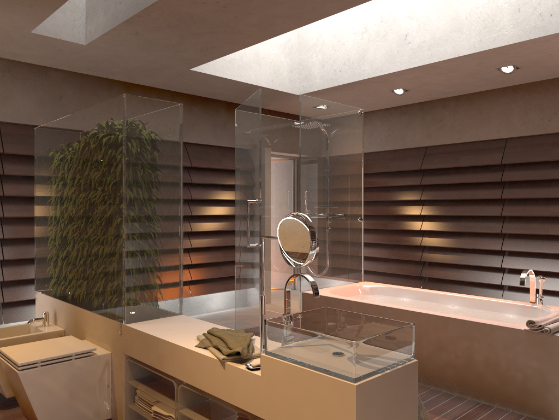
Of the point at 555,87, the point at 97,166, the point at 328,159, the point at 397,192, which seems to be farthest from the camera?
the point at 397,192

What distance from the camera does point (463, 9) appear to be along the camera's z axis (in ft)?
13.3

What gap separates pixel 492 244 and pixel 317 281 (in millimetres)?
2311

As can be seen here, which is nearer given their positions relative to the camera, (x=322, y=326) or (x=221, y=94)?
(x=322, y=326)

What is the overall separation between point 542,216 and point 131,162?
14.4ft

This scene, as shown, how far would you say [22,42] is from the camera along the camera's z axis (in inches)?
148

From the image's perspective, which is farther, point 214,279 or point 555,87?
point 214,279

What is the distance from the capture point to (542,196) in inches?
197

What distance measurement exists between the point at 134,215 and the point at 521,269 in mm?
4281

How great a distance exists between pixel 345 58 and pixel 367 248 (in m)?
2.73

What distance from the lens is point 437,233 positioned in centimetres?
594

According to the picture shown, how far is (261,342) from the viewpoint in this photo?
5.83 feet

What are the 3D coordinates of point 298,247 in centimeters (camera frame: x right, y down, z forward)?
(6, 12, 160)

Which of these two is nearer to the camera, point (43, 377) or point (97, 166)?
point (43, 377)

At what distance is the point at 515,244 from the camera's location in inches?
206

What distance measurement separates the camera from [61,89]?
4.71 metres

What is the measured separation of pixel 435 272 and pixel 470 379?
2915 mm

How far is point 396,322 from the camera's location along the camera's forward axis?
172 cm

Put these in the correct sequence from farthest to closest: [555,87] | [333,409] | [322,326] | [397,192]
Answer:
[397,192] > [555,87] > [322,326] > [333,409]

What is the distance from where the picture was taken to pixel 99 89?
4967 millimetres

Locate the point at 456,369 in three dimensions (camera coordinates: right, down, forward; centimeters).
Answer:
(115, 104, 315)

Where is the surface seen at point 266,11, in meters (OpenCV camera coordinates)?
(-0.09, -1.30, 3.17)

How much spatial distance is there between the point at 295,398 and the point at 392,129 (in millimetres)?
5268
